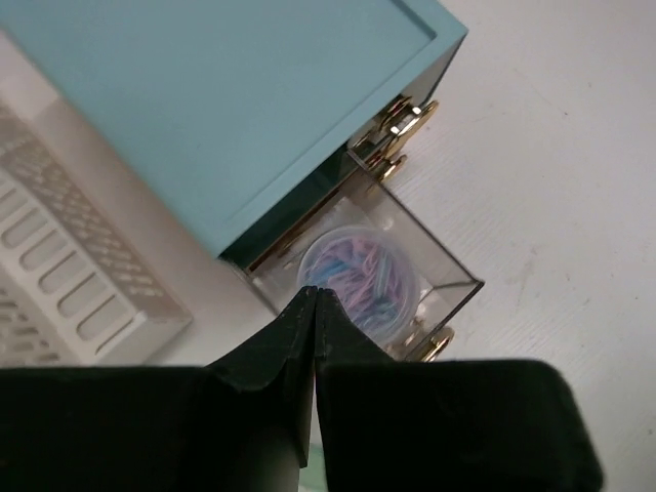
Depth reading at the surface at <363, 320>? A rough figure will do. Tell me briefly.
In camera coordinates, the surface at <363, 320> has a depth of 0.19 metres.
Depth reading at the surface at <270, 259>? A rough figure will do. Tell me briefly.
In camera coordinates, the surface at <270, 259> has a depth of 0.25 metres.
Depth reading at the surface at <295, 297>? A rough figure will do. Tell me briefly.
In camera coordinates, the surface at <295, 297> has a depth of 0.13 metres.
Depth reading at the surface at <579, 22>? A rough figure will do. Tell me briefly.
In camera coordinates, the surface at <579, 22> has a depth of 0.36 metres.
Depth reading at the surface at <83, 268>? A rough figure will do. Tell me briefly.
In camera coordinates, the surface at <83, 268> has a depth of 0.31 metres.
Depth reading at the surface at <108, 315>? A rough figure will do. Tell me briefly.
In camera coordinates, the surface at <108, 315> has a depth of 0.30 metres.
Compute the depth of the surface at <168, 342> in camera coordinates. A rough figure will do. Tell me briefly.
In camera coordinates, the surface at <168, 342> has a depth of 0.31 metres.
The surface at <363, 320> is how far from the surface at <168, 342>? A rough figure will do. Tell me briefly.
The distance of the surface at <168, 342> from the surface at <363, 320> is about 0.18 metres.
